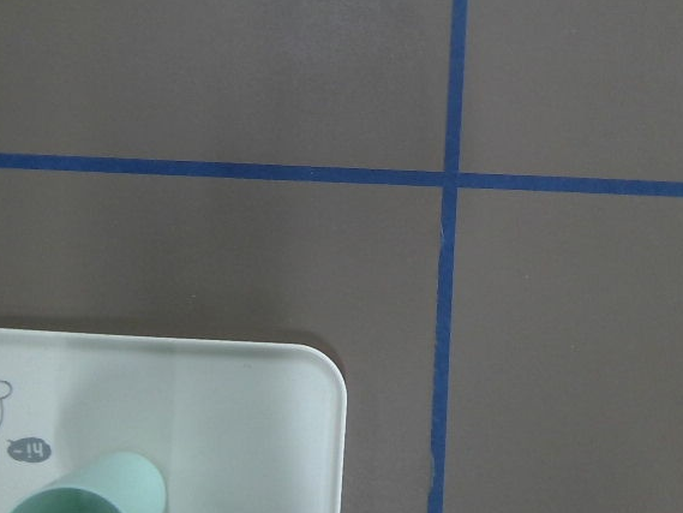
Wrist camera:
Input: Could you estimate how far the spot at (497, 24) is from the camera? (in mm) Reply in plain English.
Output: From the viewpoint of this photo, the spot at (497, 24) is 374mm away.
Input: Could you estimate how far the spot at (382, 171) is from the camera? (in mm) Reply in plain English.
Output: From the viewpoint of this photo, the spot at (382, 171) is 371mm away.
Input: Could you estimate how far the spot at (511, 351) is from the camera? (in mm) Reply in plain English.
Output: From the viewpoint of this photo, the spot at (511, 351) is 372mm away.
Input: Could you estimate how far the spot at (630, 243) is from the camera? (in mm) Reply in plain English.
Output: From the viewpoint of this photo, the spot at (630, 243) is 374mm away.
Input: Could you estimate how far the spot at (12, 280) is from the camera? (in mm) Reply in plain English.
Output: From the viewpoint of this photo, the spot at (12, 280) is 364mm away.
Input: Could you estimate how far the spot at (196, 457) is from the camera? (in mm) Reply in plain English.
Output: From the viewpoint of this photo, the spot at (196, 457) is 363mm away.
